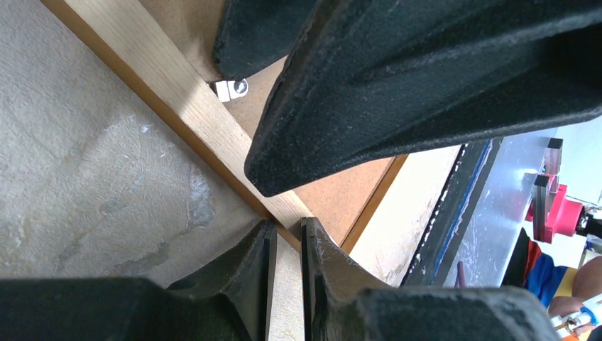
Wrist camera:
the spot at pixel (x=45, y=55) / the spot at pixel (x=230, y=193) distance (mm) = 79
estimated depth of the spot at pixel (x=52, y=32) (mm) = 85
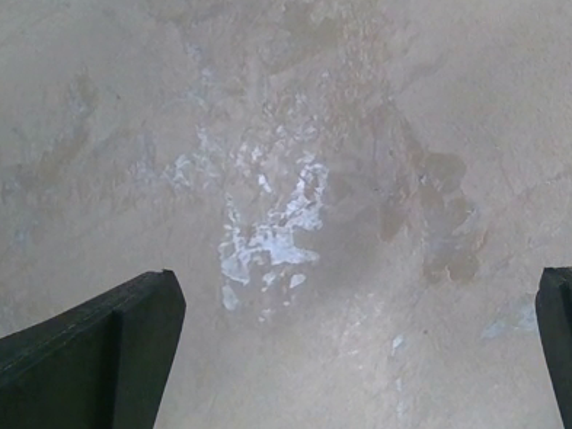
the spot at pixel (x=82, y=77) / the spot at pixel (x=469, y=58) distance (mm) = 182
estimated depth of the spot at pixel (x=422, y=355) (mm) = 274
